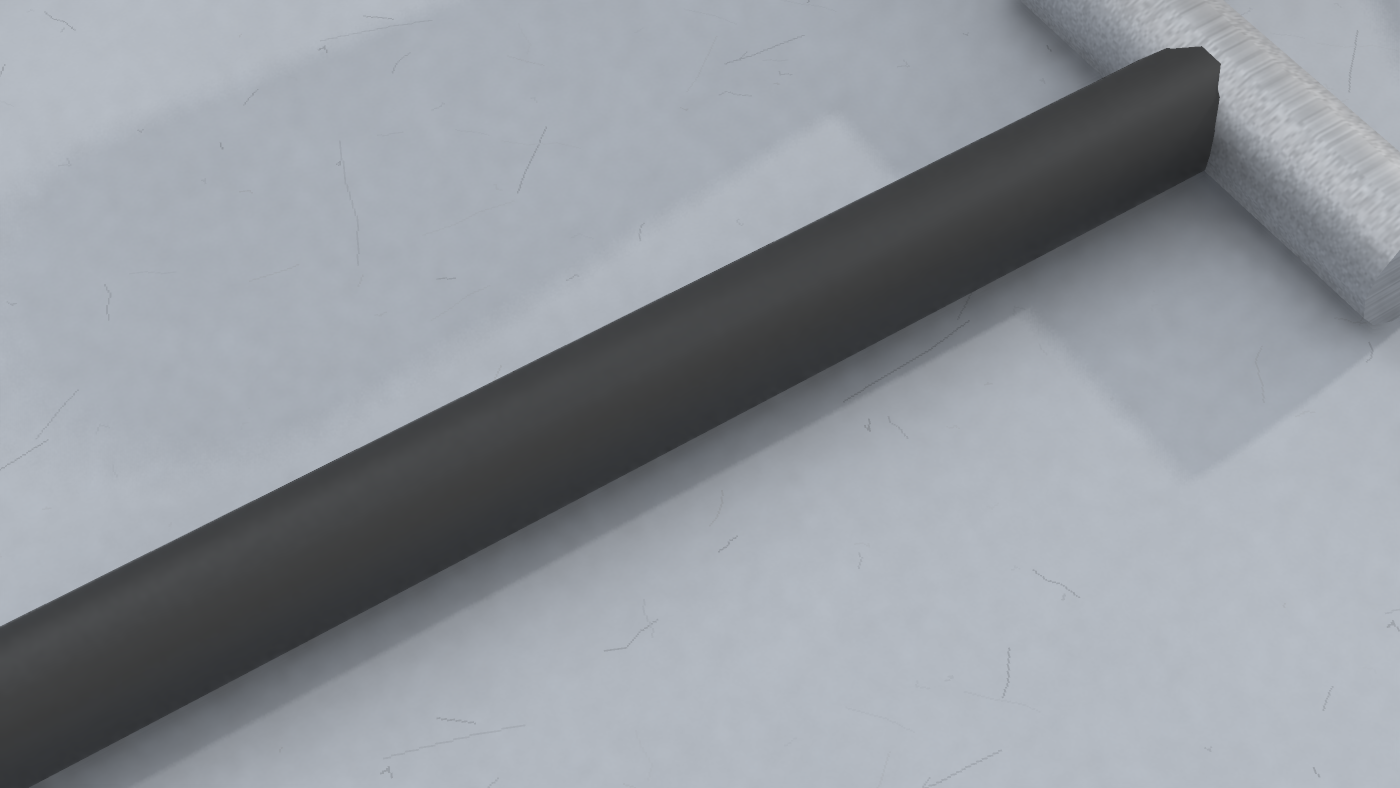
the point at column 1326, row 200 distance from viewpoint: 41.2 centimeters
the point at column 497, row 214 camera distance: 44.0 centimeters
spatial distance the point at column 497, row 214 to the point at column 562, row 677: 10.5 centimeters
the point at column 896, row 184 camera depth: 41.3 centimeters
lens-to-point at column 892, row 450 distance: 40.5 centimeters
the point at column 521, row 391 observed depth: 38.1 centimeters
